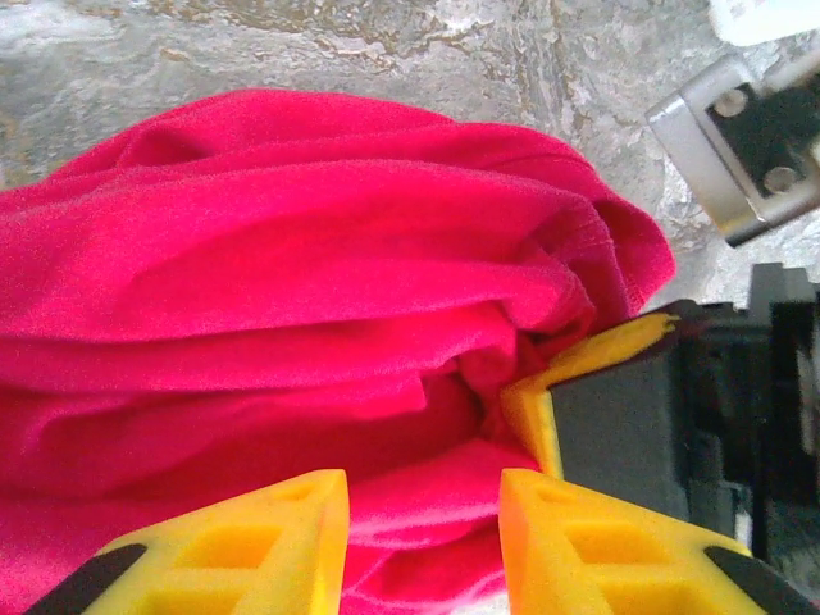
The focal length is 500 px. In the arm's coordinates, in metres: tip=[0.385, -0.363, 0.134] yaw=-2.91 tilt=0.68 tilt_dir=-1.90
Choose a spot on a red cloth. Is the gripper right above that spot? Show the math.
Red cloth: at (272, 287)
Going straight down, the gripper lands at: (346, 450)
Offset right in the picture ~ -0.024 m
Offset up in the picture ~ 0.044 m
Picture right, in the arm's axes = (cos(yaw), sin(yaw)) = (cos(-2.91), sin(-2.91)) = (-0.973, -0.230)
Picture up, in the arm's axes = (-sin(yaw), cos(yaw)) = (0.230, -0.973)
Move = offset right * picture right + offset up * picture up = -0.024 * (-0.973, -0.230) + 0.044 * (0.230, -0.973) = (0.033, -0.037) m
New position = tip + move = (0.385, -0.363) + (0.033, -0.037) = (0.418, -0.400) m
Distance to move = sqrt(0.033**2 + (-0.037)**2) = 0.050 m
Lined up (within 0.02 m)? 0.050 >= 0.02, so no
